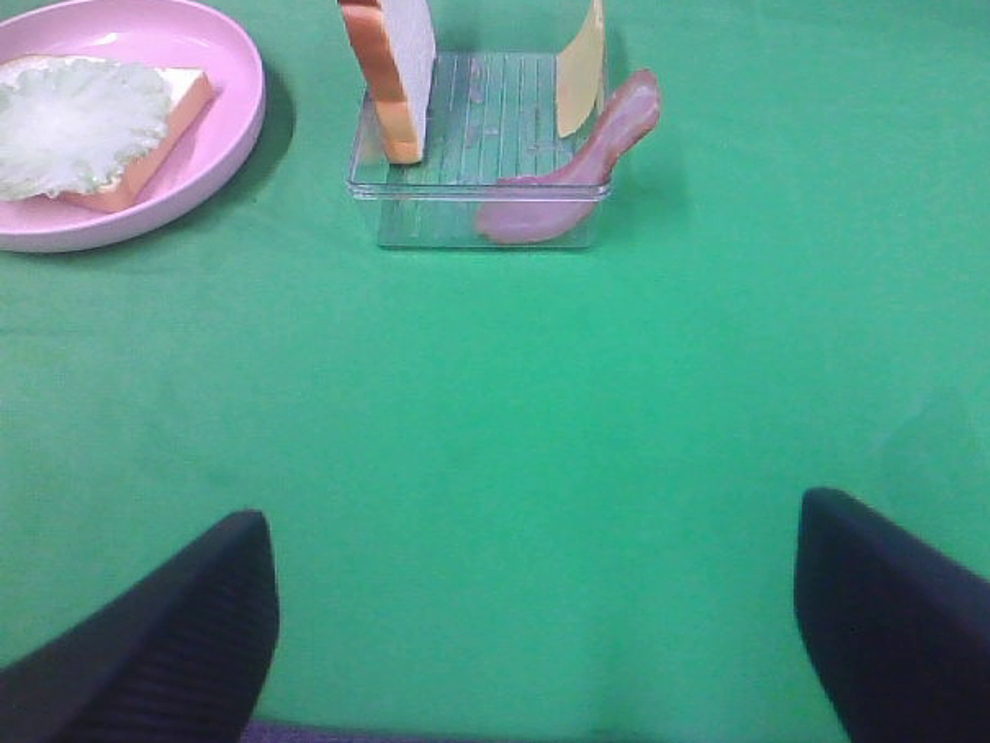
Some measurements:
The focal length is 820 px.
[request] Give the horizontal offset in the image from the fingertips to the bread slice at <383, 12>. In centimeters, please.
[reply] Left: 6.0 centimeters
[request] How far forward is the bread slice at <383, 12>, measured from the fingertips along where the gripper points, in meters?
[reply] 0.325 meters
